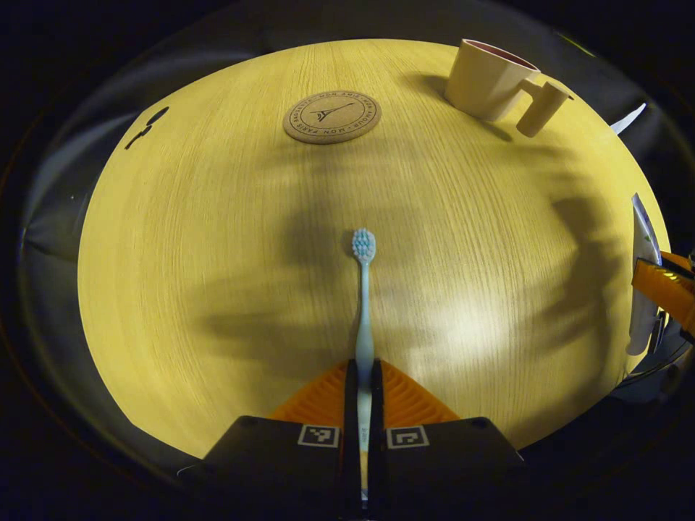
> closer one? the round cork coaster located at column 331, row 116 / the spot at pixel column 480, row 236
Going with the spot at pixel column 480, row 236.
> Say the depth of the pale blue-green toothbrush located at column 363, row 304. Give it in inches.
That's 5.5 inches.
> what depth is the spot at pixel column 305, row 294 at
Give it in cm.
Maybe 14.7 centimeters.
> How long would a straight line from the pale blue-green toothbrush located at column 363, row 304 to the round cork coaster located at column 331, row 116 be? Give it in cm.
About 18.2 centimeters, straight-line.
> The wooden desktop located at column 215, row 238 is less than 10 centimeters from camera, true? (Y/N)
N
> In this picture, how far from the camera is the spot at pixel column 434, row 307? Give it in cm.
Looks like 13.9 centimeters.
